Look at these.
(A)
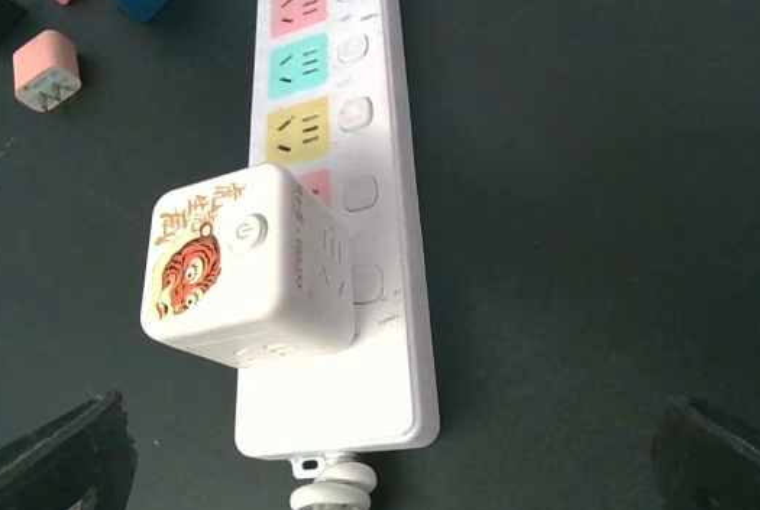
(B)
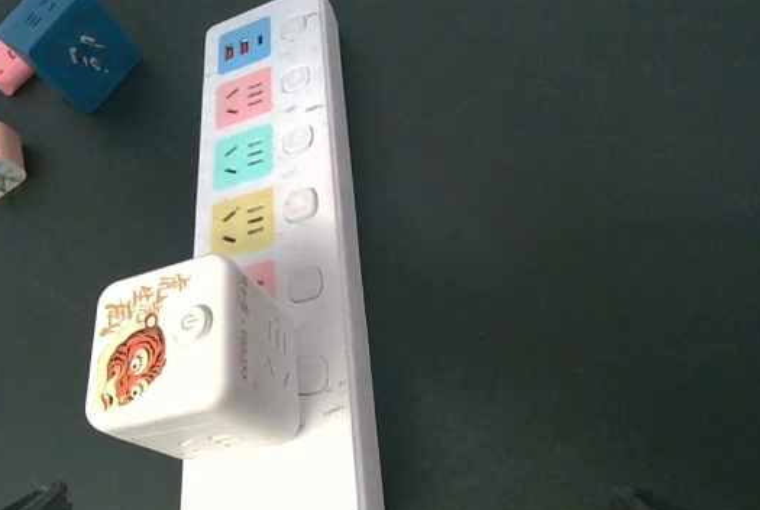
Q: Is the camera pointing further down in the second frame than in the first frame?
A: no
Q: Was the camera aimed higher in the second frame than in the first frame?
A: yes
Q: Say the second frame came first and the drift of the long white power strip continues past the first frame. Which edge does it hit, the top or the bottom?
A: the top
